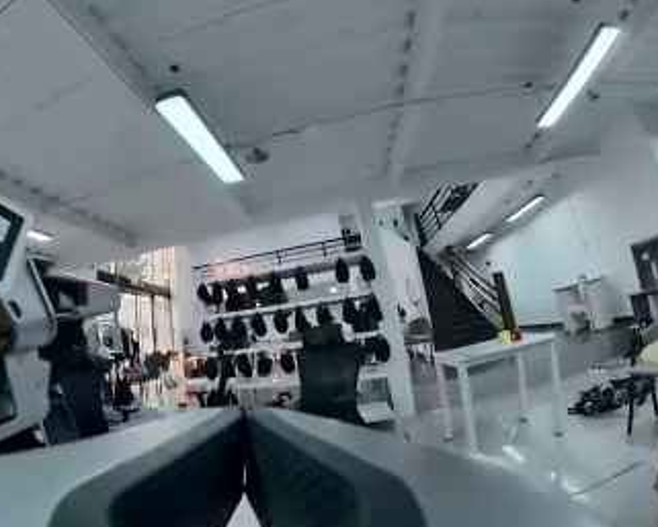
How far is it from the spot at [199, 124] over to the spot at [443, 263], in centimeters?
approx 583.7 cm
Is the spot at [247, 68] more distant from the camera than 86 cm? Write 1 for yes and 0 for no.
1
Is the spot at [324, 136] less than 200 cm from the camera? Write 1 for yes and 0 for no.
0
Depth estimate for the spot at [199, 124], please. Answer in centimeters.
About 183.8 cm.
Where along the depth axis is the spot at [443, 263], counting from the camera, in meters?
Estimated at 6.598 m.
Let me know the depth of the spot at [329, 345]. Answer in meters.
Maybe 2.248 m.
